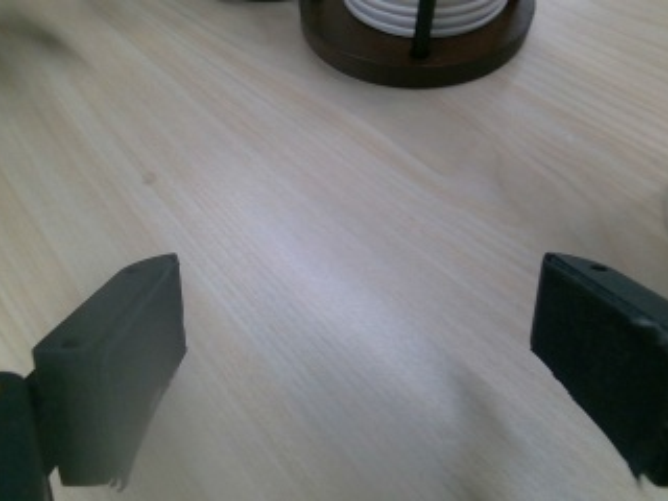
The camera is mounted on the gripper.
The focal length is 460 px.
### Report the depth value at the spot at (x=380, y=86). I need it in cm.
19.5

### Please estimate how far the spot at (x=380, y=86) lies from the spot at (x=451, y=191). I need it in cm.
6.2

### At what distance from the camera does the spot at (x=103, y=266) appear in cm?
15.3

